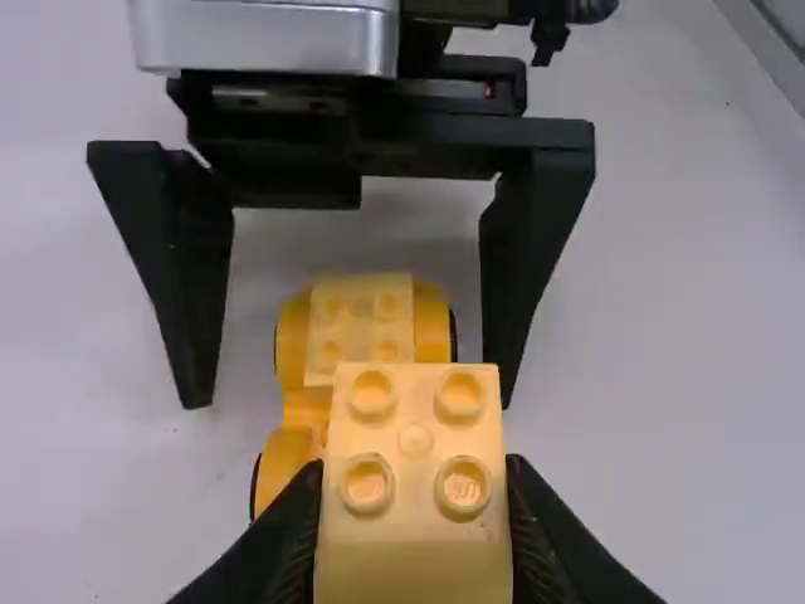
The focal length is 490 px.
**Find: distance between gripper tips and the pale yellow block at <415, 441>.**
1.3 centimeters.

